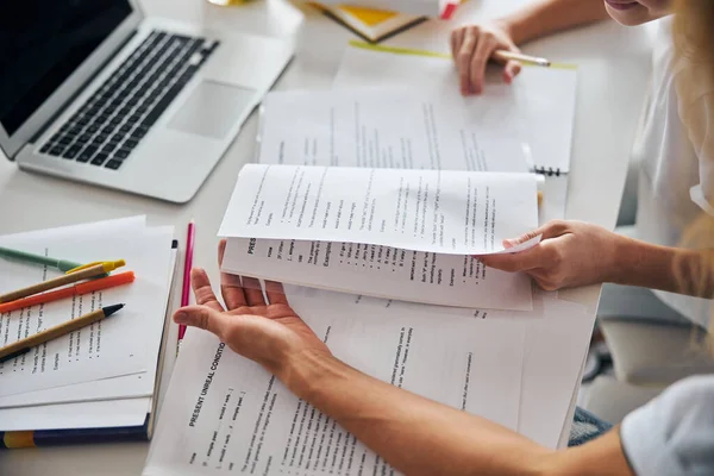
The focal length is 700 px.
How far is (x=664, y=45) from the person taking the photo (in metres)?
0.96

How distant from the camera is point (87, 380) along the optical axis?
65 centimetres

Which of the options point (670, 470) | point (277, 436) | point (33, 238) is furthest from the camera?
point (33, 238)

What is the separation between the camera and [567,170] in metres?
0.85

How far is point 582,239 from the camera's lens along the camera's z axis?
2.39 feet

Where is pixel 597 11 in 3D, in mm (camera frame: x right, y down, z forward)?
(367, -345, 1061)

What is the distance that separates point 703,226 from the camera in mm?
714

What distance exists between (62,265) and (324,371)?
0.32 metres

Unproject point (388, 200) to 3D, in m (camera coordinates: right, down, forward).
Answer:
(0.03, -0.04, 0.75)

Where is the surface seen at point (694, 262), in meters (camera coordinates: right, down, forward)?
(0.38, 0.03, 0.78)

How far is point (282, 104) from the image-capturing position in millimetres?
947

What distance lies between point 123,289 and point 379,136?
0.37 m

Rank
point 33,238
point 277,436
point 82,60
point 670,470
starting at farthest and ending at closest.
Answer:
point 82,60 > point 33,238 > point 277,436 > point 670,470

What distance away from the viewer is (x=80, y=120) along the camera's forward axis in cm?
94

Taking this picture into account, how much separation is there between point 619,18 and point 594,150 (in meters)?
0.17

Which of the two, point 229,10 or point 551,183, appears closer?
point 551,183

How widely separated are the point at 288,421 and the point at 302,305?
5.1 inches

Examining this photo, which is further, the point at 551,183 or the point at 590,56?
the point at 590,56

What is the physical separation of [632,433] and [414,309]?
0.24 m

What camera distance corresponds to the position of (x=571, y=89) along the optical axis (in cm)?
96

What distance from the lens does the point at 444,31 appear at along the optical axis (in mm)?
1095

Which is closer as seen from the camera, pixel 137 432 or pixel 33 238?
pixel 137 432

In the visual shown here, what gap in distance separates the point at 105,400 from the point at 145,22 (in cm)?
68
